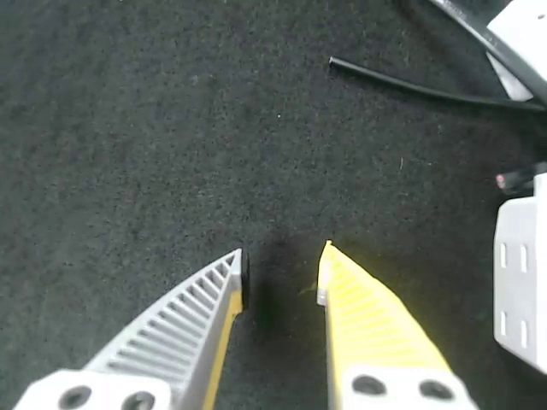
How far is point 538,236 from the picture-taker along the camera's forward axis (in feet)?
0.357

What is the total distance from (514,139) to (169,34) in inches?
5.11

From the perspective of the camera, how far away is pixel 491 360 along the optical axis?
131 mm

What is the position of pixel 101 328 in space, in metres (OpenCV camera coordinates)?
(-0.057, 0.045, 0.136)

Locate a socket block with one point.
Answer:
(521,290)

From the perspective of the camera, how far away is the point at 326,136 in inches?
5.49

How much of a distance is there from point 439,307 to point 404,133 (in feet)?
0.201

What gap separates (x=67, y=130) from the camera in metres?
0.143

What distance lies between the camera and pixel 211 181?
0.457ft

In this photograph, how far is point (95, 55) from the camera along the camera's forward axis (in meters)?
0.145

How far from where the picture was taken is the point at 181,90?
0.468 ft

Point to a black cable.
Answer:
(409, 86)

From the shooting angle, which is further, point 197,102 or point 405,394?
point 197,102

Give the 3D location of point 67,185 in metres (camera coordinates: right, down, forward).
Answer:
(-0.071, -0.005, 0.141)

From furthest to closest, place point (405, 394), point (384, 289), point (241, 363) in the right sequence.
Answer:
point (241, 363)
point (384, 289)
point (405, 394)

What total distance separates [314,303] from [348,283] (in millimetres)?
30

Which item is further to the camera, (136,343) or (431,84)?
(431,84)

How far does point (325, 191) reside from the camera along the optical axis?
5.41 inches

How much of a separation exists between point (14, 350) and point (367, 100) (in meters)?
0.153
